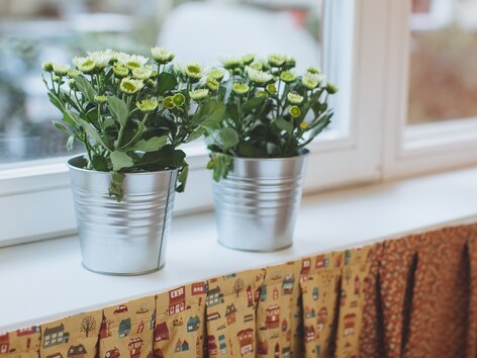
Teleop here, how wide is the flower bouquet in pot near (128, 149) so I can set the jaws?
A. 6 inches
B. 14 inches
A.
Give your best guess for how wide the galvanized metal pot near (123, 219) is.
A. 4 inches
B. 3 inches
A.
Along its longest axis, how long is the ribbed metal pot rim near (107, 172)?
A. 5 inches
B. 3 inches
A.
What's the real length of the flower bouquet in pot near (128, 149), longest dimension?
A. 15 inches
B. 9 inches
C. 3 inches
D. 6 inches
B.
